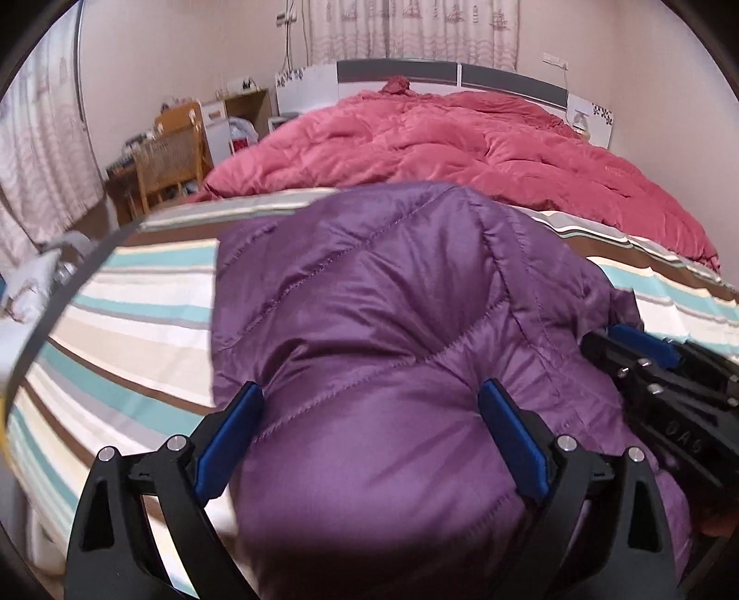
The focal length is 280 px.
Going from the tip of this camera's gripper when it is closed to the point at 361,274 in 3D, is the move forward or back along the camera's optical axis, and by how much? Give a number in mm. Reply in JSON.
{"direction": "forward", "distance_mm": 26}

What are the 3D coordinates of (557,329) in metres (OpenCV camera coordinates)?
(0.127, 0.014, 0.162)

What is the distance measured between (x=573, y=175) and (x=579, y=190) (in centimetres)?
12.3

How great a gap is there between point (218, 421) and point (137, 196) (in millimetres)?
1852

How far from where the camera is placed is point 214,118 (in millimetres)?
1361

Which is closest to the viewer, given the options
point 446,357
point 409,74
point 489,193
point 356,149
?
point 446,357

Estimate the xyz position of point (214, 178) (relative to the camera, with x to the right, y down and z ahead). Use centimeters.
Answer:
(-35.3, -29.8, 53.1)

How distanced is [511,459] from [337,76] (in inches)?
96.36

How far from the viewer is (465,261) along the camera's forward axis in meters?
0.161

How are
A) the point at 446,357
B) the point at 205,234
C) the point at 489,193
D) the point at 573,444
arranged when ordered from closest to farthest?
1. the point at 573,444
2. the point at 446,357
3. the point at 205,234
4. the point at 489,193

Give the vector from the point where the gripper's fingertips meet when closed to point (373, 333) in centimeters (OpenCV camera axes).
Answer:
(0.3, -2.2, 1.3)

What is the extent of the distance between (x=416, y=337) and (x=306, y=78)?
2.451 m

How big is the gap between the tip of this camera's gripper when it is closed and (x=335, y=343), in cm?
2.7

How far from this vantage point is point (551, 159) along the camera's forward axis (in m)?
0.590

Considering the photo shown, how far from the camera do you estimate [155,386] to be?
0.181 meters

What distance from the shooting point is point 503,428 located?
0.085 m

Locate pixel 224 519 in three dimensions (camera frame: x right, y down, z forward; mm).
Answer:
(-86, 124, 118)

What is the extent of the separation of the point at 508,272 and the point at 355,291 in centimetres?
9.6

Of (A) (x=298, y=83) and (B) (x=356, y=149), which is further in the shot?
(A) (x=298, y=83)

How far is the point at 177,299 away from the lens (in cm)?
25.3

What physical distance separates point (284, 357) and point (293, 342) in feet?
0.035

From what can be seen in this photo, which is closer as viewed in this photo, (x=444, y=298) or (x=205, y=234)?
(x=444, y=298)

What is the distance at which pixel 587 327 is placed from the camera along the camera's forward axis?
6.52 inches

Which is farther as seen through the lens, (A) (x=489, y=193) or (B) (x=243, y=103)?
(B) (x=243, y=103)

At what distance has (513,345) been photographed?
0.511ft

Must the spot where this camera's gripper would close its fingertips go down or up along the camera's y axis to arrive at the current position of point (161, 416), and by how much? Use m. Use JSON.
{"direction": "down", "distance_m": 0.047}

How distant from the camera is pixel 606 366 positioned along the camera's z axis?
14.1 centimetres
